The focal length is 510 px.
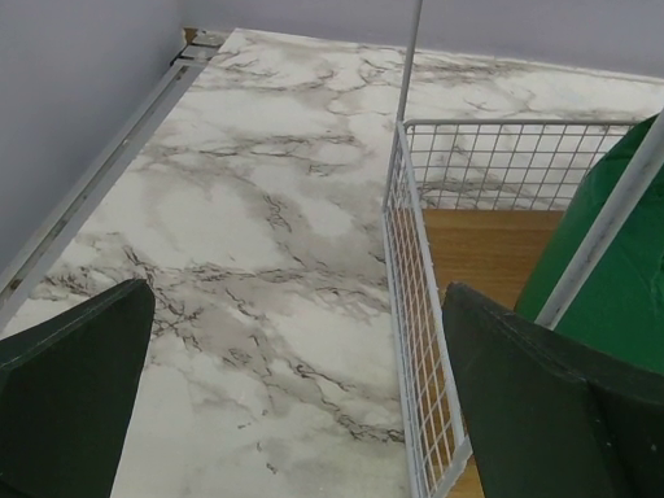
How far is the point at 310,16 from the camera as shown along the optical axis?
533 mm

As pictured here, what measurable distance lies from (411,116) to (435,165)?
0.068 m

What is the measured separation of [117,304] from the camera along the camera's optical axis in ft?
0.402

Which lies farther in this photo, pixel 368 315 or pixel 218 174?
pixel 218 174

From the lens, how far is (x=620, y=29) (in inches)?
19.25

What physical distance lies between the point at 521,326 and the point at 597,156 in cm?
36.7

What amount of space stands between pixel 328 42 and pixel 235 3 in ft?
0.363

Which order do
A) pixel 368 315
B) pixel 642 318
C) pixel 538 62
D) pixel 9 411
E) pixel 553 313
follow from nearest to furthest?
pixel 9 411
pixel 553 313
pixel 642 318
pixel 368 315
pixel 538 62

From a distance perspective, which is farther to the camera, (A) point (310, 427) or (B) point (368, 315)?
(B) point (368, 315)

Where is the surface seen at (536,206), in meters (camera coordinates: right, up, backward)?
(0.149, 0.031, -0.374)

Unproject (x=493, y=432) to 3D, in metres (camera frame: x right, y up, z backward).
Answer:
(0.034, -0.038, -0.108)

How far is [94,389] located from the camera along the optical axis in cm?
10.9

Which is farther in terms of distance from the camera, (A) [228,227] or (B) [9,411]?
(A) [228,227]

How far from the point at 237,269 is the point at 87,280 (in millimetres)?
95

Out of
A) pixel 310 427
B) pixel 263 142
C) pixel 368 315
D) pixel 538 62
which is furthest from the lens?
pixel 538 62

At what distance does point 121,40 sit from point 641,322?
1.482 ft

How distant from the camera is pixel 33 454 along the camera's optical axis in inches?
3.40

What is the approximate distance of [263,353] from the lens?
28.7 cm

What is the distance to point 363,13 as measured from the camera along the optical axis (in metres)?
0.522

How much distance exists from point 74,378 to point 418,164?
33.6 cm

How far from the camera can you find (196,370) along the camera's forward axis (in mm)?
279

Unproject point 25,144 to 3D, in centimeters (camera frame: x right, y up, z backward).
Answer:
(-22.0, 7.5, -35.1)

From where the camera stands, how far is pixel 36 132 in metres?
0.361
